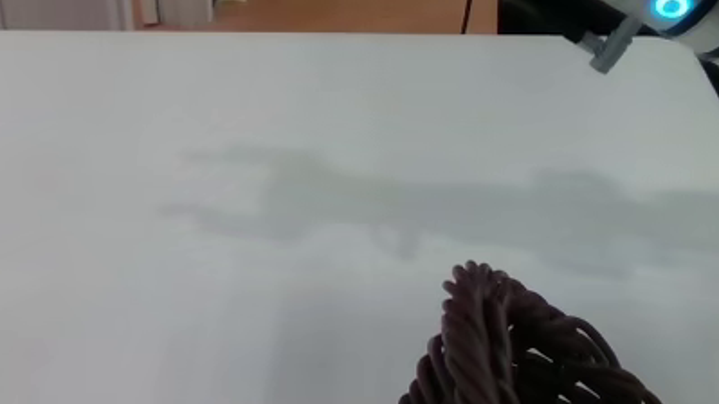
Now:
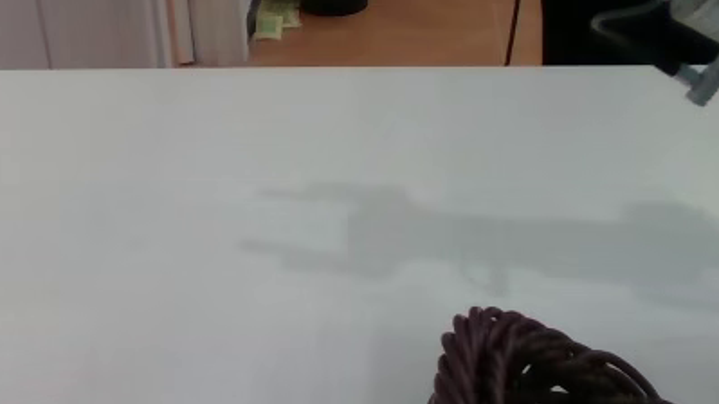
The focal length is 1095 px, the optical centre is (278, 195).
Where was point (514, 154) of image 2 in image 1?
[457, 123]
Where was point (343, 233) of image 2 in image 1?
[286, 199]
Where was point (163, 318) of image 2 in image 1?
[105, 280]
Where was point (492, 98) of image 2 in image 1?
[439, 67]
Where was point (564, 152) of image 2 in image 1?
[506, 122]
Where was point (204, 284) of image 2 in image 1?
[147, 247]
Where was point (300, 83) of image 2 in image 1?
[251, 49]
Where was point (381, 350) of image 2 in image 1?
[317, 314]
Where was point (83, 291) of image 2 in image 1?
[27, 252]
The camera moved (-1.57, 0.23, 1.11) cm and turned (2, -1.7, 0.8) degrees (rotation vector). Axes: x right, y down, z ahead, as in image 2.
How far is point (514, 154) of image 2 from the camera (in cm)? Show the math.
Match in image 1: (457, 123)
Lens distortion: small
Without the rotation = (457, 123) rotated by (-2, 1.7, -0.8) degrees = (489, 158)
Parallax in x = 489 − 514 = -25 px
Pixels from centre = 489 − 278 = 211 px
Depth = (focal length × move right − pixels from centre × move ahead) / parallax = (1095 × (-1.57) − 211 × 1.11) / (-25) = (-1719.15 − 234.21) / (-25) = -1953.36 / (-25) = 78.1 cm
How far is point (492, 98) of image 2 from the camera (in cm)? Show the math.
Match in image 1: (439, 67)
Lens distortion: small
Without the rotation = (439, 67) rotated by (-2, 1.7, -0.8) degrees = (470, 103)
Parallax in x = 470 − 492 = -22 px
Pixels from centre = 470 − 278 = 192 px
Depth = (focal length × move right − pixels from centre × move ahead) / parallax = (1095 × (-1.57) − 192 × 1.11) / (-22) = (-1719.15 − 213.12) / (-22) = -1932.27 / (-22) = 87.8 cm
